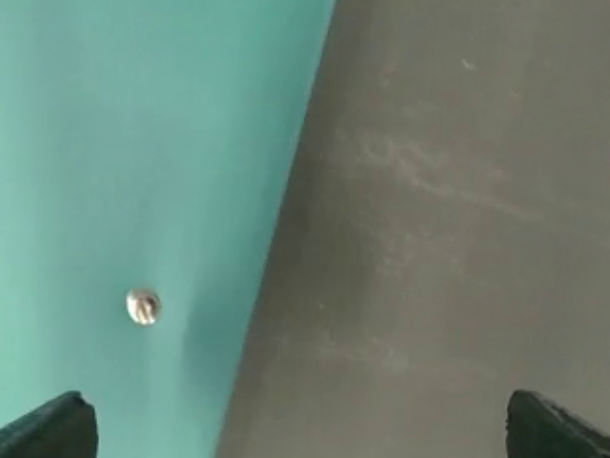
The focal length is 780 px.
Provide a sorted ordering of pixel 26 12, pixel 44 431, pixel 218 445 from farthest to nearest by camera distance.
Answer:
pixel 218 445, pixel 26 12, pixel 44 431

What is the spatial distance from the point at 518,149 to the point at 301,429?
9.6 cm

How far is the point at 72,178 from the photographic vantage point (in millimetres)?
187

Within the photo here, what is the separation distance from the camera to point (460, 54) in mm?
197

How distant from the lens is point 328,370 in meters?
0.211

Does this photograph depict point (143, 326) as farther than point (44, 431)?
Yes

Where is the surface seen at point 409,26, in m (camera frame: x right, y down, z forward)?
(0.026, -0.049, 0.194)

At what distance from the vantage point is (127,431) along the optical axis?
0.197 metres

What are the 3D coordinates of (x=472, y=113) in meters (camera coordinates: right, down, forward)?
(0.043, -0.029, 0.201)

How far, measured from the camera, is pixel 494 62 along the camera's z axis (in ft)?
0.653

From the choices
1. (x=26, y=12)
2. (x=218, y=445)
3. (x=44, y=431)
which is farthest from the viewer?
(x=218, y=445)

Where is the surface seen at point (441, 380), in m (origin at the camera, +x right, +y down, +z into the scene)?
(0.039, 0.043, 0.216)

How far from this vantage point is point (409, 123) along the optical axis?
0.199 meters

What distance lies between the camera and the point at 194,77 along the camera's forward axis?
18.5 centimetres

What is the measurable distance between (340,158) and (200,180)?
1.41 inches

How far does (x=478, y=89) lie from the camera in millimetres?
200

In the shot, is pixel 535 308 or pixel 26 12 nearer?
pixel 26 12

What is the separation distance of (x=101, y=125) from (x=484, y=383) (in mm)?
125

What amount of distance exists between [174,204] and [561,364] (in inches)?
4.69

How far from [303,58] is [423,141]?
0.039 m

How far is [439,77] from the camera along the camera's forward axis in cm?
19.8

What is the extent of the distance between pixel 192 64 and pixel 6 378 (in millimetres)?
91
